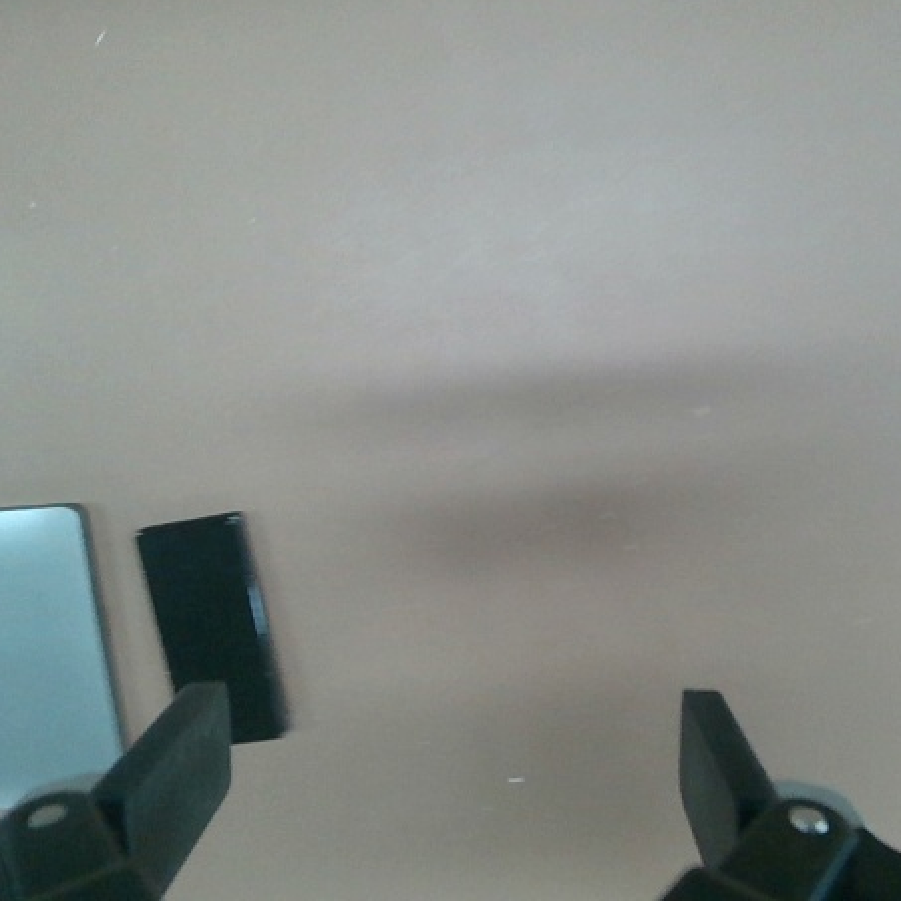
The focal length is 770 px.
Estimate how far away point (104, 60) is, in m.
0.468
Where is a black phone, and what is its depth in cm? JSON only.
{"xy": [197, 561], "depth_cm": 51.1}
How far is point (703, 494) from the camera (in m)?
0.499
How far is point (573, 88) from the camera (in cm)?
46.4
